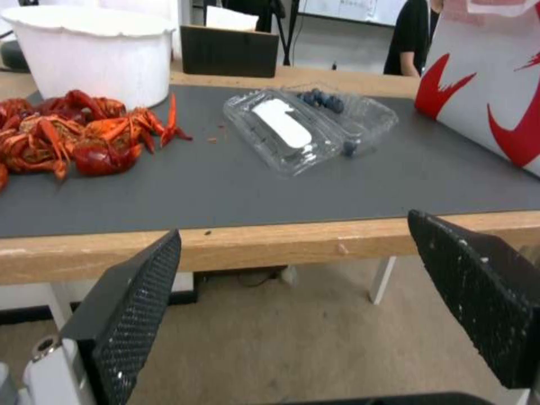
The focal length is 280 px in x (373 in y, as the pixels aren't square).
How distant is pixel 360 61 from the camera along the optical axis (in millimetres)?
3022

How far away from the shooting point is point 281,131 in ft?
1.19

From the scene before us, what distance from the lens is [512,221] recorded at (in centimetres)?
30.1

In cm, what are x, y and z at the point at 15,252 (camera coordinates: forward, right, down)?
(20.7, -19.2, 2.4)

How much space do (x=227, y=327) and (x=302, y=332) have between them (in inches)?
12.07

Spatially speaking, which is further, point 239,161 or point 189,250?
point 239,161

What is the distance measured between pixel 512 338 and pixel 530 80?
491mm

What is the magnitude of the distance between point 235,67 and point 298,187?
0.44m

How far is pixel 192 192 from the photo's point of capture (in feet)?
0.93

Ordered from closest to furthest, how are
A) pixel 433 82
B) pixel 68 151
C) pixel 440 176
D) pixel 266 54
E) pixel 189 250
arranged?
pixel 189 250, pixel 68 151, pixel 440 176, pixel 433 82, pixel 266 54

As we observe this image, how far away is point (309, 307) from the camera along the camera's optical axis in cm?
120.5

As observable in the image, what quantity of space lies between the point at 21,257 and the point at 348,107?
45.3cm

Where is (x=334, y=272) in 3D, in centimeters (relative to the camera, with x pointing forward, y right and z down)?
(137.1, 33.6, 23.5)

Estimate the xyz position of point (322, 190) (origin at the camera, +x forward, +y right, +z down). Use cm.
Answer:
(31.0, 6.2, -1.6)

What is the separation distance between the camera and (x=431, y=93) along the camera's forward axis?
22.21 inches

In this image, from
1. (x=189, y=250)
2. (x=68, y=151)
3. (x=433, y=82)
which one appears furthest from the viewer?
(x=433, y=82)

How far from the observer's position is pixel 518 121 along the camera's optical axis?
41.4cm

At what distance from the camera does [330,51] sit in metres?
2.91

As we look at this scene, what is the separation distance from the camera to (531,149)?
1.322 feet

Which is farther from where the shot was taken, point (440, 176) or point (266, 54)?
point (266, 54)

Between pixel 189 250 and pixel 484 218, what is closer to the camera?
pixel 189 250

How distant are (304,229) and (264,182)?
0.249 ft

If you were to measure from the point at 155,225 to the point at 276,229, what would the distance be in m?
0.11
